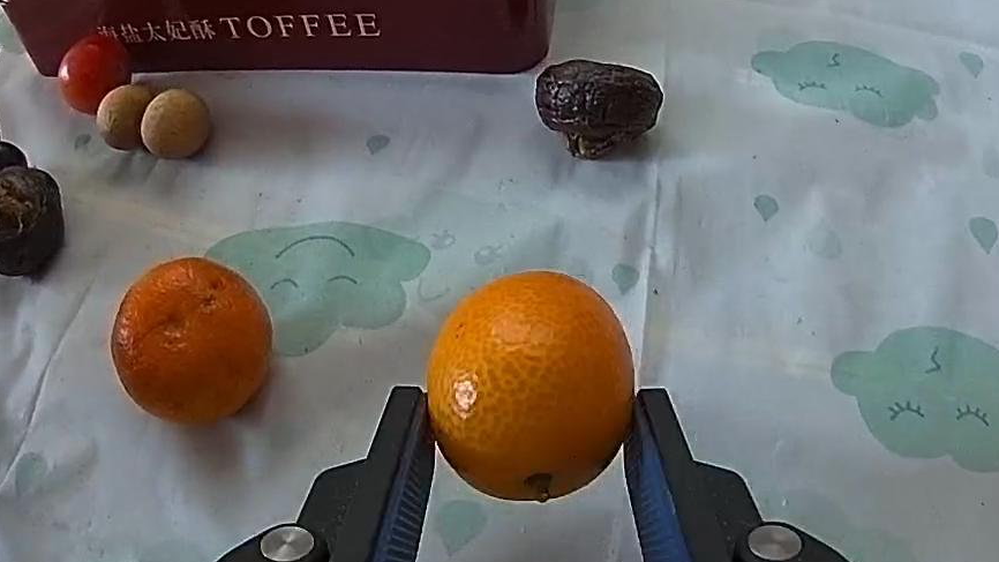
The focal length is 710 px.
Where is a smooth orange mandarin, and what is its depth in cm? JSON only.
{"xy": [532, 380], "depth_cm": 10.4}
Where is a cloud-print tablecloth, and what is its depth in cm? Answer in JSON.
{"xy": [936, 184], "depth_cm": 20.9}
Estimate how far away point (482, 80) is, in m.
0.242
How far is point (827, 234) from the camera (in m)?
0.198
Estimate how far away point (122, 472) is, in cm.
16.0
